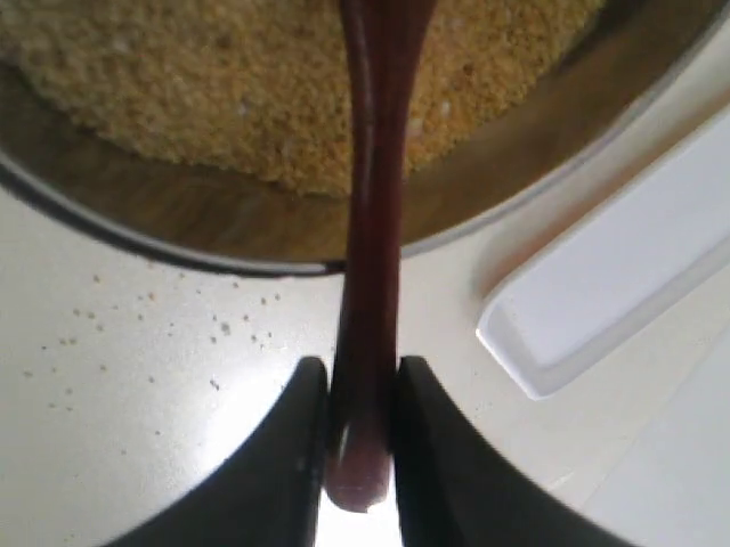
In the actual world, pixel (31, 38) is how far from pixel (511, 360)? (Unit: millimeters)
317 mm
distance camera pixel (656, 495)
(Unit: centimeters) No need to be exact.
79 cm
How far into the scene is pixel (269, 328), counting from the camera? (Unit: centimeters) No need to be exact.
22 cm
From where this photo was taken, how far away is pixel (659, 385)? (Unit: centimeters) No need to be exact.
62 cm
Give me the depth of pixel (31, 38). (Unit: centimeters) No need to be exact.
7 cm
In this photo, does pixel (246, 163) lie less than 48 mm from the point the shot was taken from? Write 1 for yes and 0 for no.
0
